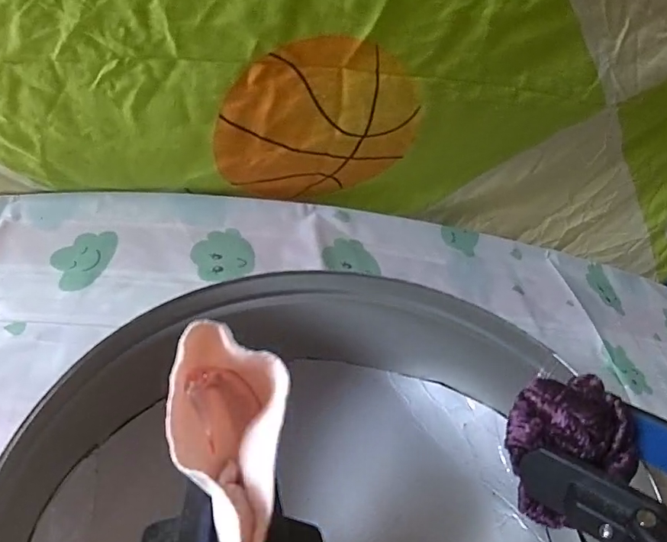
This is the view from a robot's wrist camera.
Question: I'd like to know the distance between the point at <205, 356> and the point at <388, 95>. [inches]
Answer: around 10.5 in

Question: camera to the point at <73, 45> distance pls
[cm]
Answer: around 24.3 cm

